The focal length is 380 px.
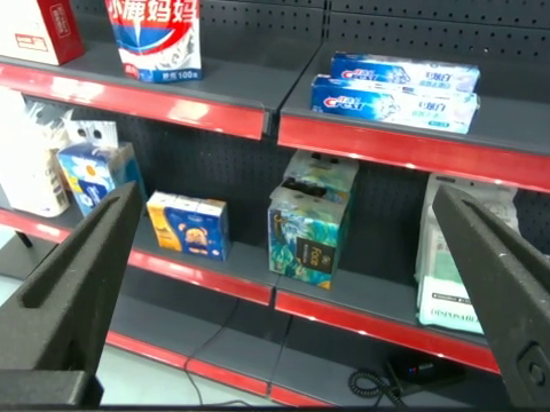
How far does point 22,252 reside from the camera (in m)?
1.344

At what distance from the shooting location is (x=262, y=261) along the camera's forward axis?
81.1cm

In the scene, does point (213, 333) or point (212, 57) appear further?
point (213, 333)

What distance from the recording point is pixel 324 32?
2.276 feet

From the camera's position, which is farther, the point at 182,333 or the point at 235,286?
the point at 182,333

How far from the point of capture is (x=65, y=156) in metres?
0.761

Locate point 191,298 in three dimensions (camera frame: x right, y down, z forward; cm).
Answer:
(-24.9, 28.0, 112.6)

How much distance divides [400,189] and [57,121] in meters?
0.800

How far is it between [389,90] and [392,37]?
0.838 ft

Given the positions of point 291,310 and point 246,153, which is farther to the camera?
point 246,153

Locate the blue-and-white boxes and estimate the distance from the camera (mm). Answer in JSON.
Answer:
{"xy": [393, 103], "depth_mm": 472}

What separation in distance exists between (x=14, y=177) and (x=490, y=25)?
98.7cm

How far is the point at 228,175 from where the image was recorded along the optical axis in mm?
958

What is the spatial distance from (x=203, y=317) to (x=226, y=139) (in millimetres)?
523

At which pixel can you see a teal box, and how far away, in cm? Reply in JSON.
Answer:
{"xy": [305, 229], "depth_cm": 67.0}

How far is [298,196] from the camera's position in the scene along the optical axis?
0.675 m

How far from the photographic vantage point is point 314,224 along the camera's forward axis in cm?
65.6

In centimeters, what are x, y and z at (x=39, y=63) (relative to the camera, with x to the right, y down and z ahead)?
(-38.2, -23.2, 60.0)

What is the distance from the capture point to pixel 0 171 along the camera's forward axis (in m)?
0.832
